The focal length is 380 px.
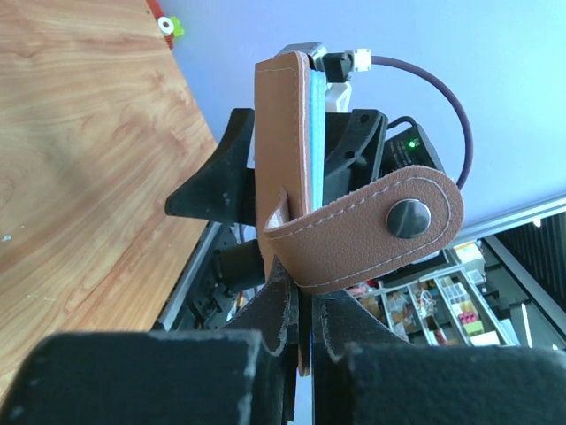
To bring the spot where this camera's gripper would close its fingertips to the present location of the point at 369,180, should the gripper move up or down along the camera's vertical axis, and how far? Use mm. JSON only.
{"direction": "up", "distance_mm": 42}

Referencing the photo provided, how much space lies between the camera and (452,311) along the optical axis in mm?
4476

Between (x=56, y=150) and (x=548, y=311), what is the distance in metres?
4.96

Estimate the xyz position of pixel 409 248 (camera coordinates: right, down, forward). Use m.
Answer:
(0.028, 0.008, 0.083)

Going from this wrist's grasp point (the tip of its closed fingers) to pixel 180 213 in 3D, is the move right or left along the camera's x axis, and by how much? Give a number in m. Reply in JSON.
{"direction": "left", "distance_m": 0.085}

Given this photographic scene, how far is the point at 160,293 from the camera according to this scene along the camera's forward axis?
396 mm

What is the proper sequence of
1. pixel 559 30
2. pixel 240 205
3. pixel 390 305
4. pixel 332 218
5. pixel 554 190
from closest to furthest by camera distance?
pixel 332 218 → pixel 240 205 → pixel 559 30 → pixel 554 190 → pixel 390 305

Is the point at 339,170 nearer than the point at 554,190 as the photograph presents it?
Yes

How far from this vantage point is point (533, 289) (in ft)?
13.76

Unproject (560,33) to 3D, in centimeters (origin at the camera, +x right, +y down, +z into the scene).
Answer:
(48.5, -31.4, 63.1)

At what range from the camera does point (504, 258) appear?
4.54 m

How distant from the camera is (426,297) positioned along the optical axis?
15.891 feet

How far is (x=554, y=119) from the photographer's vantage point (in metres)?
0.69

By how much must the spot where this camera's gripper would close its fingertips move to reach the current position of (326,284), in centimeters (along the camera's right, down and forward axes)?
(0.1, -0.1, -5.6)

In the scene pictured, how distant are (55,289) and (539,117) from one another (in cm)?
80.5

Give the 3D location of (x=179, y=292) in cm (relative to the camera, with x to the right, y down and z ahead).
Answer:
(-11.3, 8.8, 42.8)

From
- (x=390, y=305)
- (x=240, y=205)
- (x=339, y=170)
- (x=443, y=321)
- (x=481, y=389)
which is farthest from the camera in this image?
(x=390, y=305)

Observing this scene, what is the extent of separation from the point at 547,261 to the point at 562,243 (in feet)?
1.16

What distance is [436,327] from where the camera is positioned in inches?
178.77

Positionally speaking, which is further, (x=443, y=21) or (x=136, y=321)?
(x=443, y=21)

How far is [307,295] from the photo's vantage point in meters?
0.10

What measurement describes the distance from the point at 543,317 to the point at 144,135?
489.6cm

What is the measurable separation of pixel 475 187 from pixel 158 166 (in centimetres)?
61.9

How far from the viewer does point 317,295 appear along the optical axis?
9.9 cm

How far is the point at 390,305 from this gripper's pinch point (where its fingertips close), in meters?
5.21

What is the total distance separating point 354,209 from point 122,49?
50.9cm

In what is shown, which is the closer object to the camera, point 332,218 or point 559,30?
point 332,218
